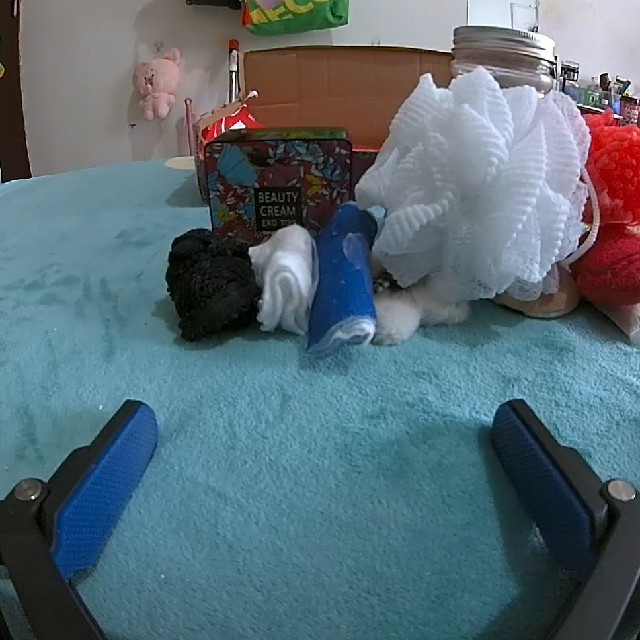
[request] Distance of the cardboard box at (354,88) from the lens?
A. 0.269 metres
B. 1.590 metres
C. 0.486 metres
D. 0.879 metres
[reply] C
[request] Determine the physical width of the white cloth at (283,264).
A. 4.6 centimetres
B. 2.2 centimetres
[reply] B
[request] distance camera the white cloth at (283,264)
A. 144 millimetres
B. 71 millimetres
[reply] A
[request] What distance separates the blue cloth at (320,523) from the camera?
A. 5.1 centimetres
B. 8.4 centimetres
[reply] B
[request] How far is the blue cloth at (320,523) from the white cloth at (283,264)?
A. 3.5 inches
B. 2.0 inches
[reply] A
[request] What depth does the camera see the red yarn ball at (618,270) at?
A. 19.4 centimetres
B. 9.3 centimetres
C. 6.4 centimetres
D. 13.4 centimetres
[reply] D
